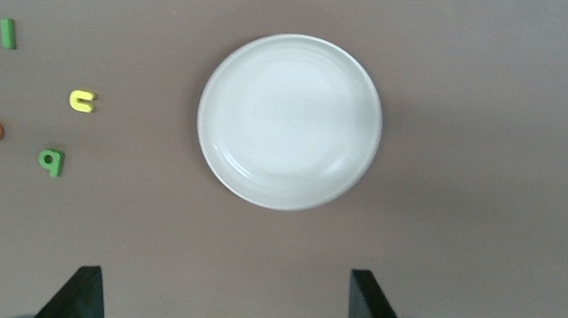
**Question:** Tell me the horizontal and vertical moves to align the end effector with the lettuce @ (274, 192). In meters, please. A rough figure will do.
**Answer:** I can't see the lettuce here.

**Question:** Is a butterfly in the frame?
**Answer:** No.

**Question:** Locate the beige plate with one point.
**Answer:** (289, 123)

